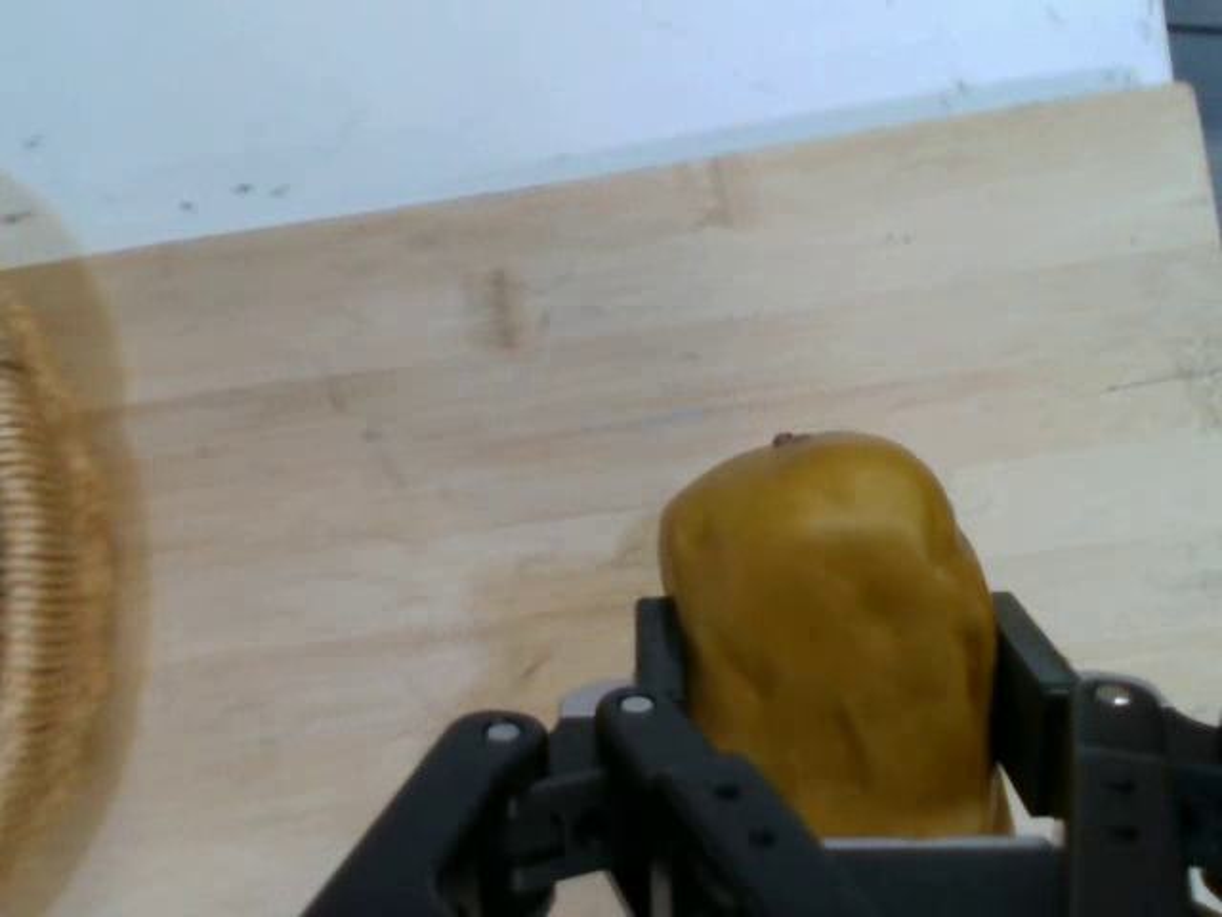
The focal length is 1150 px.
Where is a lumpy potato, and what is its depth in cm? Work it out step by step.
Pixel: (831, 621)
Endpoints: (687, 650), (995, 626)
Span in pixels = sqrt((995 - 687)^2 + (650 - 626)^2) = 309 px
Actual span ≈ 4.4 cm
Depth = focal length * actual span / span in pixels = 1150 * 4.4 / 309 = 16.4 cm
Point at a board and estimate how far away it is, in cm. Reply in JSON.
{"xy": [476, 495], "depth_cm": 31.5}
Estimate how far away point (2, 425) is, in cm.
27.4
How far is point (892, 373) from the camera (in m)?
0.309
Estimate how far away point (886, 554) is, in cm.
16.0
